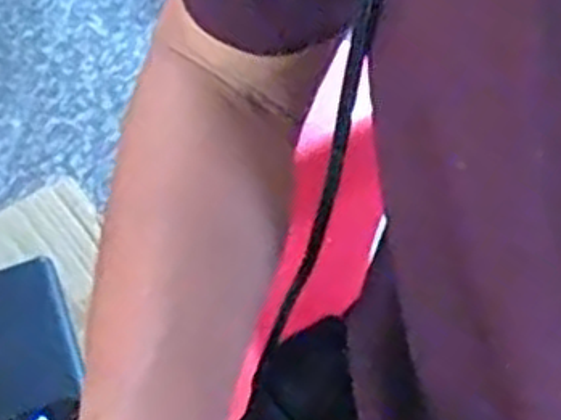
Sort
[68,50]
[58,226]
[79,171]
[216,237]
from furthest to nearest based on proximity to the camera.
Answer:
[68,50], [79,171], [58,226], [216,237]

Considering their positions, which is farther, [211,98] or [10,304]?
[10,304]

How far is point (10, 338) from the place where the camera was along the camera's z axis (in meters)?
0.734

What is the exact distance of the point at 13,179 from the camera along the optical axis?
105.8 centimetres

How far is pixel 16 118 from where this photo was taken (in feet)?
3.629

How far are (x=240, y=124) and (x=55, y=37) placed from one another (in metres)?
0.881

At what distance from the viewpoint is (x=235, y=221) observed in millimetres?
325

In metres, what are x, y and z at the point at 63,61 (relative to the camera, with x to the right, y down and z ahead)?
(-0.249, -0.170, 1.156)

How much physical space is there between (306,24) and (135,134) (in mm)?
69

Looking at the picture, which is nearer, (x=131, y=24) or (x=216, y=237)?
(x=216, y=237)

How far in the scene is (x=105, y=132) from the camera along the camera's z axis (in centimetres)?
109.7

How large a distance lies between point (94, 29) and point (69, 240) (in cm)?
46.2

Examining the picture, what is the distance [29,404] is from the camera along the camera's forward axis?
2.314 feet

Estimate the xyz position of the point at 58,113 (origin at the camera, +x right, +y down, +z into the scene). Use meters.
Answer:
(-0.245, -0.107, 1.111)

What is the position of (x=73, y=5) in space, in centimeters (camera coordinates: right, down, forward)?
(-24.9, -24.6, 120.7)

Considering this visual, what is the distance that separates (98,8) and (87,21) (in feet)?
0.084

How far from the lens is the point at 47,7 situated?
120.5cm

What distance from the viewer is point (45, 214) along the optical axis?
2.640 ft

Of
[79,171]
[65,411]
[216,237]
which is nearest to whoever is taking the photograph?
[216,237]

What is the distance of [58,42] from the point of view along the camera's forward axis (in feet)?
3.835

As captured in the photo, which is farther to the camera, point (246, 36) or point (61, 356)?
point (61, 356)

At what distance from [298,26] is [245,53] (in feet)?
0.069

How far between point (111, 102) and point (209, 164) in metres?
0.812
